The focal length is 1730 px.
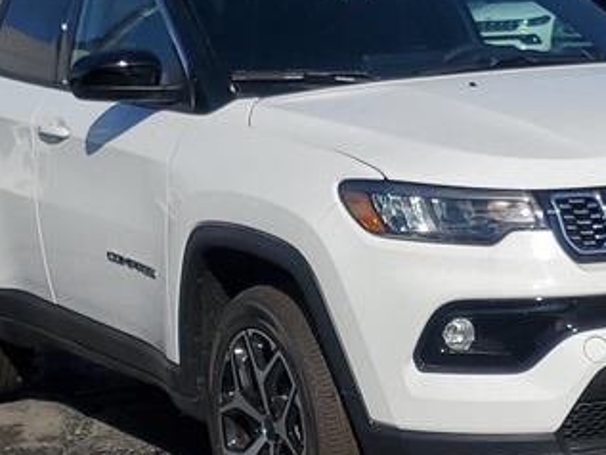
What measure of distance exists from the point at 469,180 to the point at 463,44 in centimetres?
138

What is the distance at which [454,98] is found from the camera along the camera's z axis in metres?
4.81

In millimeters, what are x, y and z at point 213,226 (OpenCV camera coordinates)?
(-251, -3, 4869)

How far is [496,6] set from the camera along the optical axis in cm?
580

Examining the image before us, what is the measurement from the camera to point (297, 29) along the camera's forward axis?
17.6 ft

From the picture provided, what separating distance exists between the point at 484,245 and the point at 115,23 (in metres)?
2.14

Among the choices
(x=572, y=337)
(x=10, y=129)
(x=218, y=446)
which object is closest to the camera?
(x=572, y=337)

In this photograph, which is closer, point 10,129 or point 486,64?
point 486,64

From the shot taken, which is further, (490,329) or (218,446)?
(218,446)

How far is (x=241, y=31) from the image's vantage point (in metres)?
5.34

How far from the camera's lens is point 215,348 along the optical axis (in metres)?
4.93

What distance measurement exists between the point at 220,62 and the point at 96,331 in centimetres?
113

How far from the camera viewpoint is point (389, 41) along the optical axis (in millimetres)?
5425

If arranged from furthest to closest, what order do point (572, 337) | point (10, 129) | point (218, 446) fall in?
point (10, 129), point (218, 446), point (572, 337)

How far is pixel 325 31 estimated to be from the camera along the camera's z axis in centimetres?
540

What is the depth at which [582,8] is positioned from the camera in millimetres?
5931

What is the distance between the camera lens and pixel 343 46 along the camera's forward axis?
535cm

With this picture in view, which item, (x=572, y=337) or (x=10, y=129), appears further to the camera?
(x=10, y=129)

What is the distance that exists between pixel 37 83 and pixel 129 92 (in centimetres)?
114

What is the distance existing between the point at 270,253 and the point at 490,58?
118 cm

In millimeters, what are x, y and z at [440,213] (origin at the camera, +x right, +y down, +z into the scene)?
(335, -35, 4206)

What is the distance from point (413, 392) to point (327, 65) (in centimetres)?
140

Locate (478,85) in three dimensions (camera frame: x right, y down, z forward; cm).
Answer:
(51, -41, 499)
